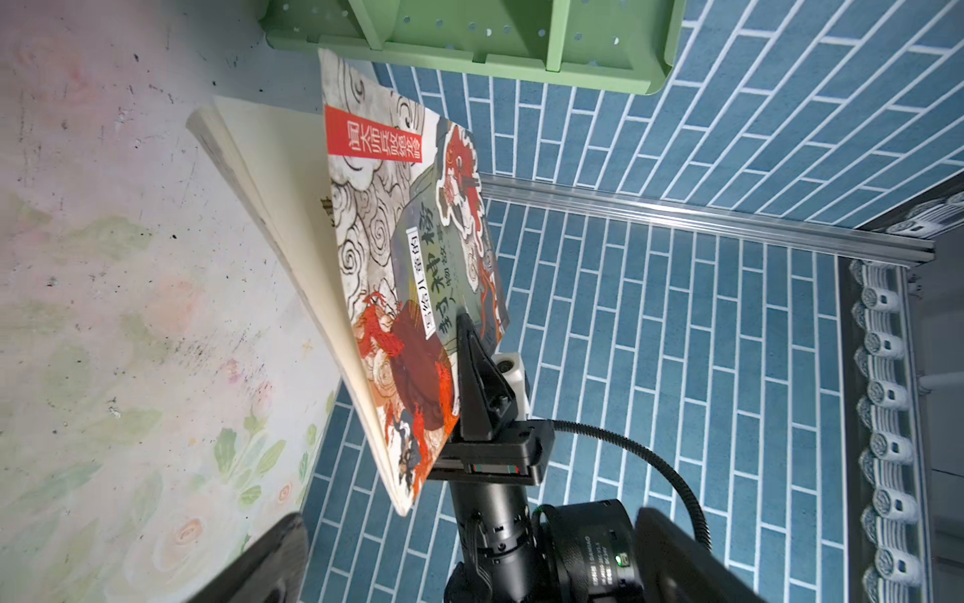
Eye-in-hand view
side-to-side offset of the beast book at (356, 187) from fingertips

left: 4.6 centimeters

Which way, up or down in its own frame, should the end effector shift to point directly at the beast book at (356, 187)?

up

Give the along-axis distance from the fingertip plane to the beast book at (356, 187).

approx. 8.1 centimeters

